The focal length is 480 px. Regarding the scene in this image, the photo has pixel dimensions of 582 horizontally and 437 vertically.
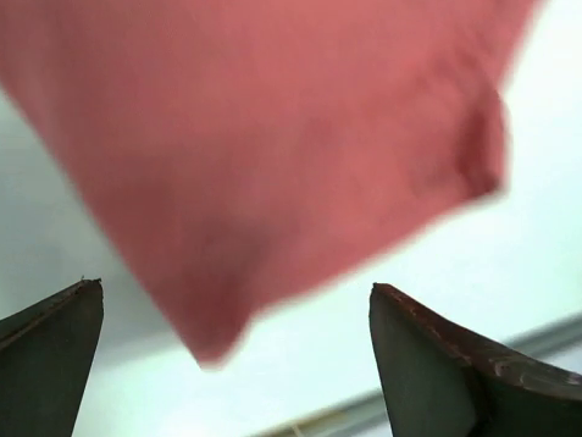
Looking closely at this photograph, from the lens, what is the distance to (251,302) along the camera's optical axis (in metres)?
0.224

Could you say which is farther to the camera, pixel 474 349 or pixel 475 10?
pixel 475 10

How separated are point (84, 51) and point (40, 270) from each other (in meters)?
0.082

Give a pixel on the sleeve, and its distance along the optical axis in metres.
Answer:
(260, 125), 0.179 metres

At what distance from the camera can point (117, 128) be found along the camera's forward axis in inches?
6.18

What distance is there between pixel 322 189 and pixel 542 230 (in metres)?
0.163

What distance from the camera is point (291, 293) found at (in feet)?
0.762

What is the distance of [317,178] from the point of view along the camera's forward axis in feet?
0.665

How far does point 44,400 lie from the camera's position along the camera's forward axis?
0.341 feet

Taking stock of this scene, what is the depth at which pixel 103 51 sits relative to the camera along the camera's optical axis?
5.65 inches

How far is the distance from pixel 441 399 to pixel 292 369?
181 mm

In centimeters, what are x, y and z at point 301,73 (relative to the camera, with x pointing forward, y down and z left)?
(17.5, -5.2, -0.4)

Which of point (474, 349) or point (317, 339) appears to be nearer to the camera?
point (474, 349)

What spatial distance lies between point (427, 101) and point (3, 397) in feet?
0.608

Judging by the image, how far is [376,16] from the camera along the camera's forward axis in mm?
175

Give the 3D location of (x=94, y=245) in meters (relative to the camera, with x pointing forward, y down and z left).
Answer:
(0.175, 0.010, 0.074)

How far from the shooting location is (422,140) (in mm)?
214

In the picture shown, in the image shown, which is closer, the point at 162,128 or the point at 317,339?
the point at 162,128
